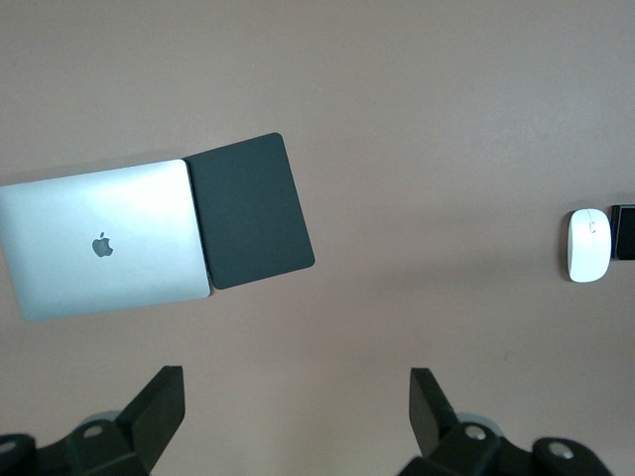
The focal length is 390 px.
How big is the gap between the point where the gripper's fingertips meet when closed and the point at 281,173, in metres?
0.443

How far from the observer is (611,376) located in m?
0.616

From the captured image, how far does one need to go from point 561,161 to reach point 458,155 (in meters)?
0.155

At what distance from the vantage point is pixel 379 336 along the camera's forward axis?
1.993 ft

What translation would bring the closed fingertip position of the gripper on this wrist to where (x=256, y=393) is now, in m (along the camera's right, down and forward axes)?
(-0.094, 0.182, 0.457)

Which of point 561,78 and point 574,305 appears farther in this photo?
point 574,305

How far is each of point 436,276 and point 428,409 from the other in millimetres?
491

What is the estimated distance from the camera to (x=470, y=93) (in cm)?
55.9

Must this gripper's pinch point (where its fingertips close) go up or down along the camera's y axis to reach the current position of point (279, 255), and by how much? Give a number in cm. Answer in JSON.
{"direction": "up", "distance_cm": 4.2}

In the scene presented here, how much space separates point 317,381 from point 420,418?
0.506m

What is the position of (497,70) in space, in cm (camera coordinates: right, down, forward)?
(25.7, -25.0, 55.5)

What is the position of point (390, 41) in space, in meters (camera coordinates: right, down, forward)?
(0.100, -0.290, 0.550)

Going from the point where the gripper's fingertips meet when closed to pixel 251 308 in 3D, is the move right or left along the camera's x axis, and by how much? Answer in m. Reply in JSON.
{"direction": "left", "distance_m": 0.098}

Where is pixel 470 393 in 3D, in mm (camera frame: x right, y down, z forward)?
(243, 245, 620)

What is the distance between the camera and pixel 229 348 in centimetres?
61.1

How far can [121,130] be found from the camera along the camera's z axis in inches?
22.30

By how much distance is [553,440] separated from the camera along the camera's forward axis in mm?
102

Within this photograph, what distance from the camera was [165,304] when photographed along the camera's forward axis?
60.2 cm

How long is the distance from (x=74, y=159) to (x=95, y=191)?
5.9cm

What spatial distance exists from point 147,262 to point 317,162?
0.987 feet

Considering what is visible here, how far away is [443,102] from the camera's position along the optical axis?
1.840 ft

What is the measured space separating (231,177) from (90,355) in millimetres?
369

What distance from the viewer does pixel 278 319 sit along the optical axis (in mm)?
604

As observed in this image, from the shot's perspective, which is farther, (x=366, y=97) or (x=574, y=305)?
(x=574, y=305)
